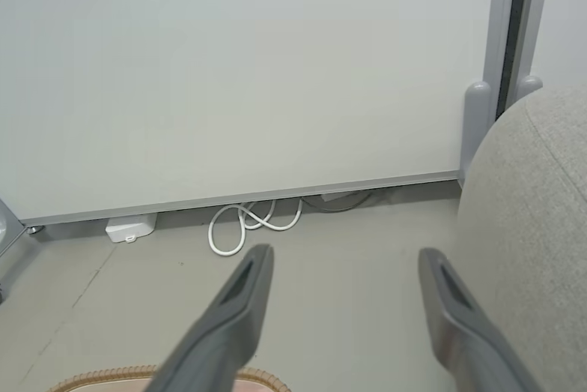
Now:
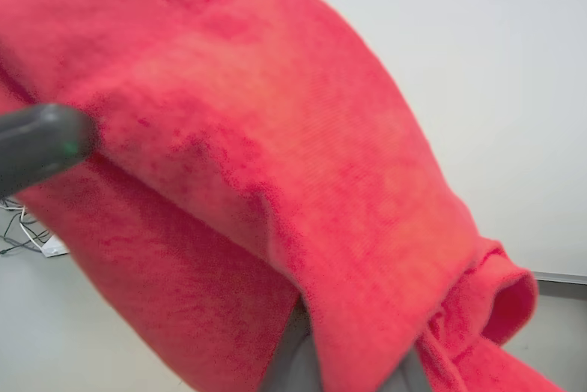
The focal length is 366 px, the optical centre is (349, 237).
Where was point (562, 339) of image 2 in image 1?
[436, 239]
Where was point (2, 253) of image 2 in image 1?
out of view
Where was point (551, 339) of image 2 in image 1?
[426, 241]
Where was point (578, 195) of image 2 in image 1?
[422, 80]
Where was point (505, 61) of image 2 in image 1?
out of view
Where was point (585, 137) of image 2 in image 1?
[415, 9]
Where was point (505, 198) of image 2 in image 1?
[351, 97]
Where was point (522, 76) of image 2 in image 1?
out of view
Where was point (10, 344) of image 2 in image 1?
out of view
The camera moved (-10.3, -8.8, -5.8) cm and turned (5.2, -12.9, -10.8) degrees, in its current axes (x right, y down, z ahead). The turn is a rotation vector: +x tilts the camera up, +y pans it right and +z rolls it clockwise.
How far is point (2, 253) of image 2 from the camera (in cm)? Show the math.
Same point in image 1: out of view, so can't triangulate
Depth ≈ 112.9 cm
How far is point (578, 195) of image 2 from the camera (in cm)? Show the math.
Same point in image 1: (422, 80)
Lens distortion: small
Corrected for the turn = (422, 80) rotated by (-5.2, 12.9, 10.8) degrees = (536, 132)
Shift in y = 132 − 195 = -63 px
Pixels from centre = 132 − 237 = -105 px
Depth = (focal length × move down − pixels from centre × move ahead) / shift = (366 × (-8.8) − (-105) × (-5.8)) / (-63) = (-3220.8 − 609) / (-63) = -3829.8 / (-63) = 60.8 cm
